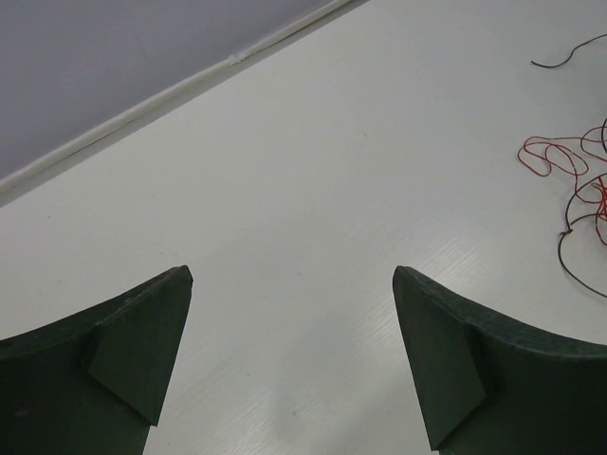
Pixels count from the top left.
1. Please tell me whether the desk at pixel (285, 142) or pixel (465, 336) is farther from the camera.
the desk at pixel (285, 142)
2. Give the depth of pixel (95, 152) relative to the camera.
46.8 centimetres
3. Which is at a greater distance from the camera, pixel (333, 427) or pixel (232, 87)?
pixel (232, 87)
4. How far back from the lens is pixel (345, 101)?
46.8 centimetres
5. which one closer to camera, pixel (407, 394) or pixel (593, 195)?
pixel (407, 394)
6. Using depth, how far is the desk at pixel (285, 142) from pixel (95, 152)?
24.5 centimetres
